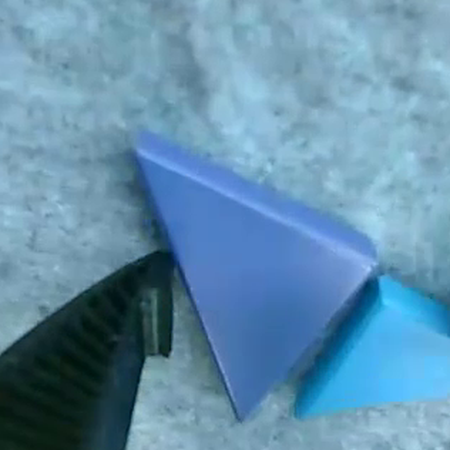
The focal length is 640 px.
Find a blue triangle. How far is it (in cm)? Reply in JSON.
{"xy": [271, 268], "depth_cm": 10.6}
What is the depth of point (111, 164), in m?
0.11
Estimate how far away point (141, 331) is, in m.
0.11
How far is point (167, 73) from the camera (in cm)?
10.1
